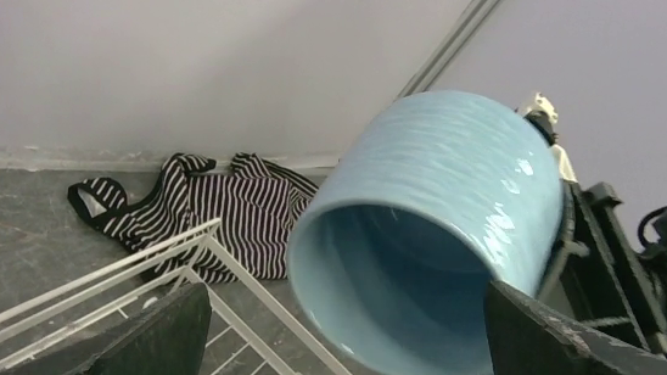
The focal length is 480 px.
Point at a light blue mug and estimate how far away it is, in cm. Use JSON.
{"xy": [443, 201], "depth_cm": 15.2}
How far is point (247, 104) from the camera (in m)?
0.68
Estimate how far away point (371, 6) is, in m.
0.67
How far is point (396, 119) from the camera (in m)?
0.19
